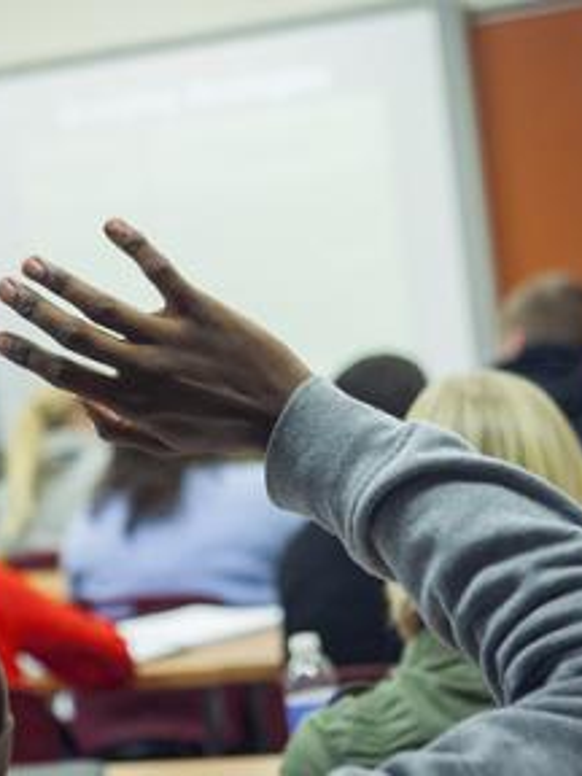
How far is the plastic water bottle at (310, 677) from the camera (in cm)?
264.3
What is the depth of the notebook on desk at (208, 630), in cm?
340.8
